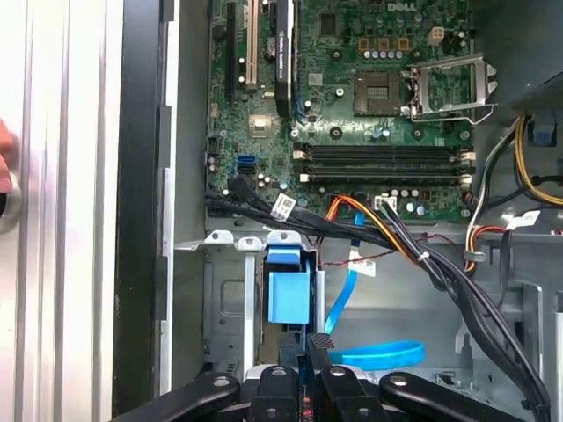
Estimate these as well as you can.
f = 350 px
1. Figure out the depth difference between the green board at pixel [352, 98] and the closer blue latch at pixel [288, 295]
In cm, please. Reply in plain English.
The green board at pixel [352, 98] is 14.4cm farther back.
2. Say which is nearer to the lens: the spot at [559, 120] or the spot at [380, 226]. Reply in plain English.
It looks like the spot at [380, 226] is nearer.
3. does the spot at [435, 350] sit further than 15cm away from the lens
Reply YES or NO.
YES
4. So how far is the green board at pixel [352, 98] from the blue latch at pixel [288, 295] in cm? Reply in plain English.
Roughly 21.8cm.
5. What is the distance between the camera and the spot at [270, 221] in cm? Reply in plain English.
The depth is 26.5cm.
6. Distance, the spot at [380, 226] to the spot at [435, 350] in cm? Reply in plain English.
Around 15.2cm, point to point.
7. How far into the scene is the spot at [110, 315], counting from the camera in cm? Reply in plain English.
It's roughly 34.5cm from the lens.
